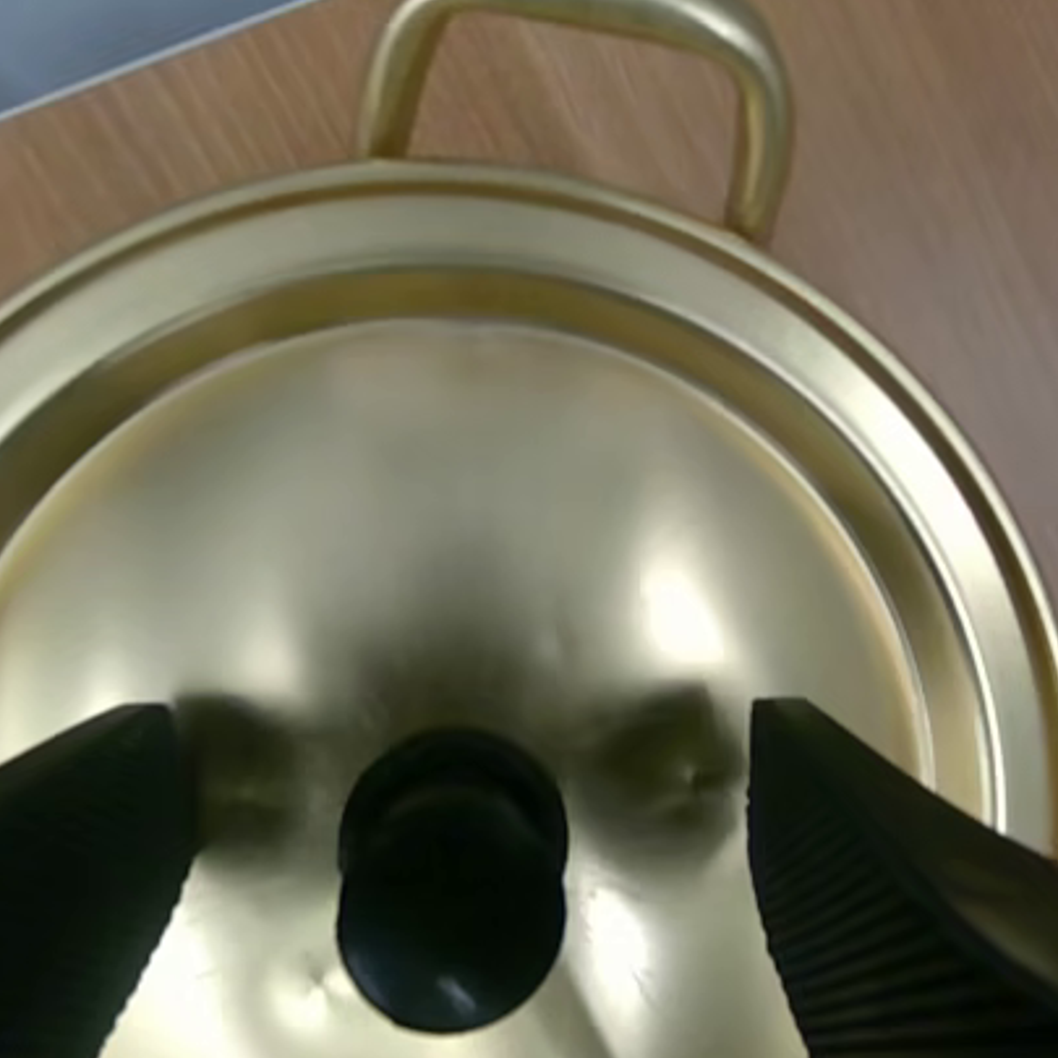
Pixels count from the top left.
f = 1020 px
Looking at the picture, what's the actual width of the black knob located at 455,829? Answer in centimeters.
2 centimeters
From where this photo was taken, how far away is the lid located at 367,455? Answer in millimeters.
138 millimeters
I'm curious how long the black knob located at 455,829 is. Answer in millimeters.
34 millimeters
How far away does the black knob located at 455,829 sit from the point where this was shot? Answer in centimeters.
11 centimeters
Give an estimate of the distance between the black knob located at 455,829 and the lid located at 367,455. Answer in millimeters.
54 millimeters
